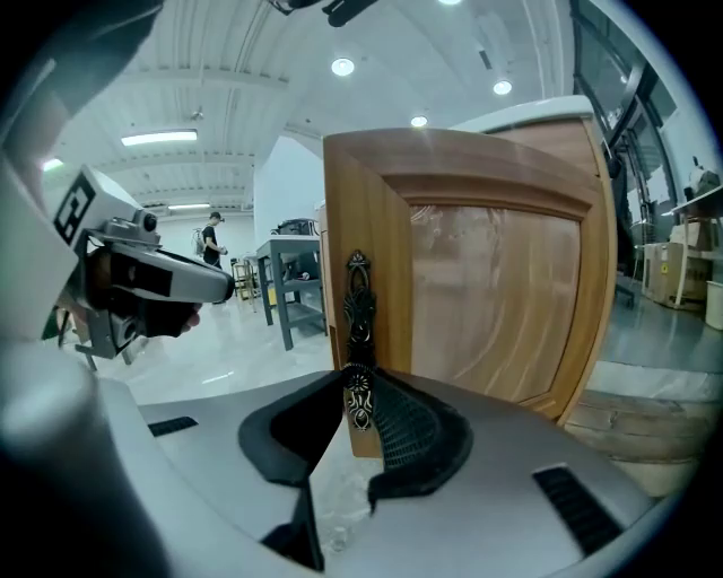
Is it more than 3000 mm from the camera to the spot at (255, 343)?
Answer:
no
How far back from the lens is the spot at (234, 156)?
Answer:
The spot at (234, 156) sits about 2376 mm away.
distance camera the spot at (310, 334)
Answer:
Somewhere near 1327 mm.
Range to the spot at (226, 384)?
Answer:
That's 723 mm.
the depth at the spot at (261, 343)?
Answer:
That's 1200 mm.
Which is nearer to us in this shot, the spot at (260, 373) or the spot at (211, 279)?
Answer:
The spot at (211, 279) is nearer the lens.
